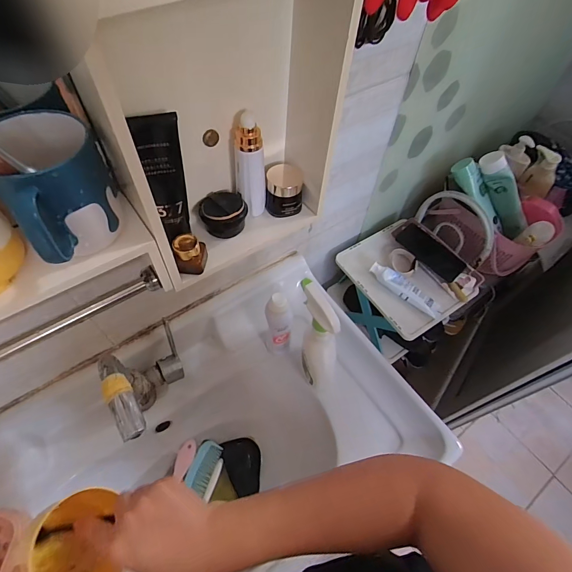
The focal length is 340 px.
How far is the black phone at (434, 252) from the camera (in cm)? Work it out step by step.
Opposite edges: (399, 227), (459, 275)
True size parallel to the image plane ≈ 18.5 cm
Size in the image = √((459 - 399)² + (275 - 227)²) = 77 px
Distance = focal length · true size / size in the image = 340 · 18.5 / 77 = 81.7 cm
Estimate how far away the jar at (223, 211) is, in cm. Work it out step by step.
Opposite edges: (198, 213), (247, 213)
True size parallel to the image plane ≈ 6.7 cm
Size in the image = 247 - 198 = 49 px
Distance = focal length · true size / size in the image = 340 · 6.7 / 49 = 46.5 cm
